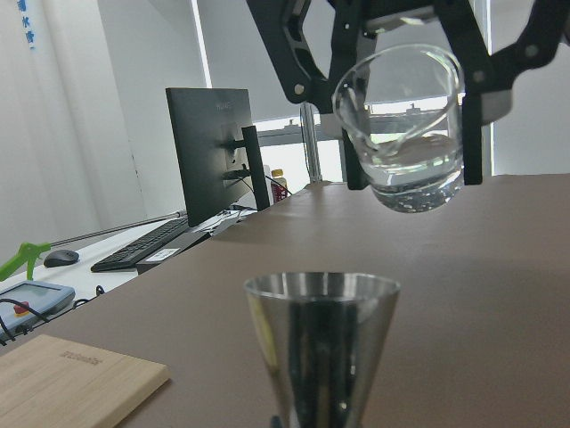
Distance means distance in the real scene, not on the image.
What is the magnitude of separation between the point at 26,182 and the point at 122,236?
1.409m

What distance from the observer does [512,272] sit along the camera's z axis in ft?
1.925

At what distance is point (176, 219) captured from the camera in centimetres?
155.8

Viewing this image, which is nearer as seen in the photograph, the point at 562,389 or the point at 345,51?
the point at 345,51

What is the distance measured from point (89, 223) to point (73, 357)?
90.01 inches

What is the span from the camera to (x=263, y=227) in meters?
0.994

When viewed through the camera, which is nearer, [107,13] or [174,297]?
[174,297]

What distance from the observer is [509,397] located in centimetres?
36.0

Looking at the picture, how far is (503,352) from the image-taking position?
419mm

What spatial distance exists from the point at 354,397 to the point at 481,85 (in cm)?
13.9

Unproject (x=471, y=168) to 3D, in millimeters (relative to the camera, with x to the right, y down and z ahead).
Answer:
(83, -21, 185)

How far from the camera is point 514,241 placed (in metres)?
0.692

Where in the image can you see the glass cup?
(406, 135)

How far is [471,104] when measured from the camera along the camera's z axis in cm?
17.7

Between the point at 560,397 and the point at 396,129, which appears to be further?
the point at 560,397

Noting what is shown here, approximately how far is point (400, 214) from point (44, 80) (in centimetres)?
224.8

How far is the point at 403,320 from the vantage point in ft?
1.664

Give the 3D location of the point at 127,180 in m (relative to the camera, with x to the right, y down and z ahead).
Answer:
(-0.920, -0.209, 2.417)
